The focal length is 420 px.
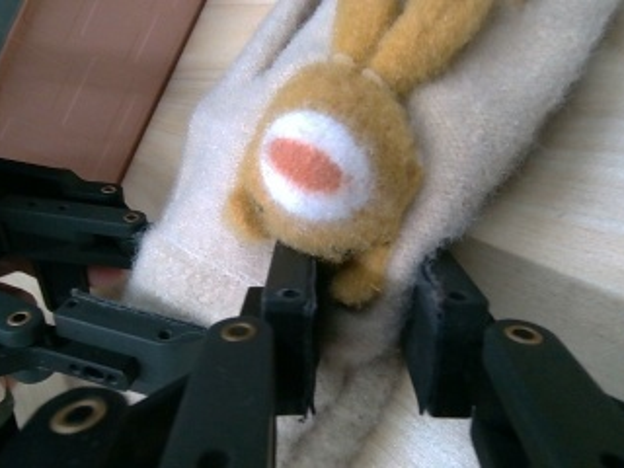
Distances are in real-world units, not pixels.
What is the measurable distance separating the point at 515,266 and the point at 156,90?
219 mm

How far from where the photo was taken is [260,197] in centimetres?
9.6

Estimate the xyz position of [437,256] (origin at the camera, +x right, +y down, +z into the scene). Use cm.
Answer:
(2.5, 0.4, 8.4)

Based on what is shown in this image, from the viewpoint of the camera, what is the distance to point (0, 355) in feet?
0.34

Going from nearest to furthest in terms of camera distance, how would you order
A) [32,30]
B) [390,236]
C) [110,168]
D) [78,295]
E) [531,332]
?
1. [531,332]
2. [390,236]
3. [78,295]
4. [32,30]
5. [110,168]

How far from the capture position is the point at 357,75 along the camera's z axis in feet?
0.29

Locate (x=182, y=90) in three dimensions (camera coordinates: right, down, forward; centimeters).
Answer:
(-7.1, -7.9, 23.3)

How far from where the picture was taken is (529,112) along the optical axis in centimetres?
8.7

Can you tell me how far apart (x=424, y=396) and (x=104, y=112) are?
0.22 metres

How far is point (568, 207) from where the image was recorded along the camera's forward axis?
0.305 ft

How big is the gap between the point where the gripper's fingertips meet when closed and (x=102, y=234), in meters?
0.09

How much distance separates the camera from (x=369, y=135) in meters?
0.08

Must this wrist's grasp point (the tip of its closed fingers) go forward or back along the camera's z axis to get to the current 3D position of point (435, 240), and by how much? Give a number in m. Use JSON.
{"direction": "back", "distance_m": 0.031}

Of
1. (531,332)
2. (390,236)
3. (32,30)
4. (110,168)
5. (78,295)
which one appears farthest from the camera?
(110,168)

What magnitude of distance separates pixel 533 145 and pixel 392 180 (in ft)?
0.13

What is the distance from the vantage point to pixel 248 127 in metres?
0.11

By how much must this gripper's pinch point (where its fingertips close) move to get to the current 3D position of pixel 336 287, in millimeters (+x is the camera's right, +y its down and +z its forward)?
(-4, 3, -18)

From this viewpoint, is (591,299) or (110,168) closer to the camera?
(591,299)

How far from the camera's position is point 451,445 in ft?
0.31

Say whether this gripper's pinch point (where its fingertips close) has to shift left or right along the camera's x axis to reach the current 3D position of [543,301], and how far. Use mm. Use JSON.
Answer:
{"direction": "right", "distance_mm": 41}

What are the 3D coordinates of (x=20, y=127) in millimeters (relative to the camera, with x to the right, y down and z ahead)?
(-139, -51, 201)

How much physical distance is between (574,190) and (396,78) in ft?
0.15

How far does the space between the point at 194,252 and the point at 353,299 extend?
0.05m

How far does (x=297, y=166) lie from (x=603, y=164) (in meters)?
0.07

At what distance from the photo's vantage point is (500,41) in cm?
8.7

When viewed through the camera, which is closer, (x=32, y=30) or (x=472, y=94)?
(x=472, y=94)

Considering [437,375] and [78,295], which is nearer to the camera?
[437,375]
